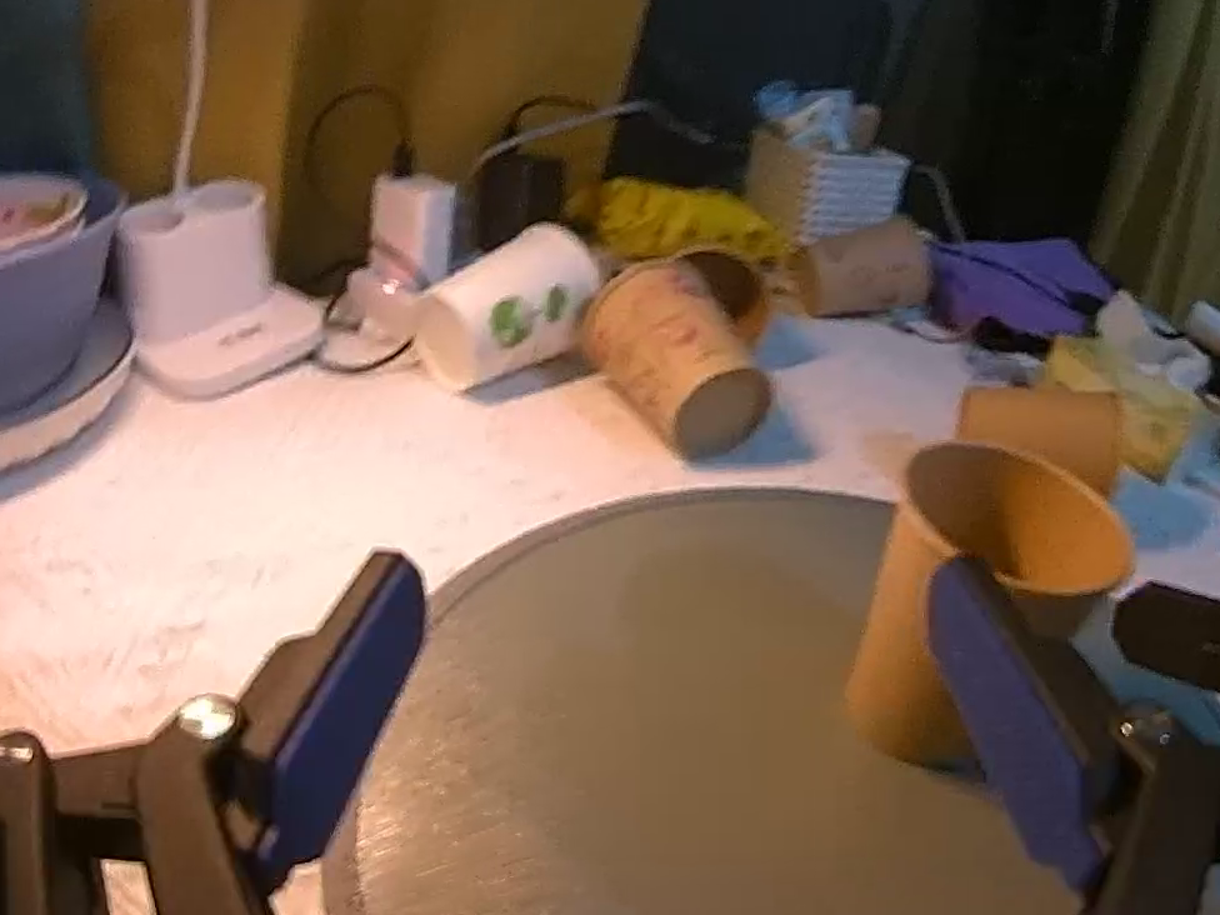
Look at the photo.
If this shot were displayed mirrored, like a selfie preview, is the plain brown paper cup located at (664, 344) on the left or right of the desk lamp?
Left
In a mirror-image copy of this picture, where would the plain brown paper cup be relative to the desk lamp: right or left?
Left
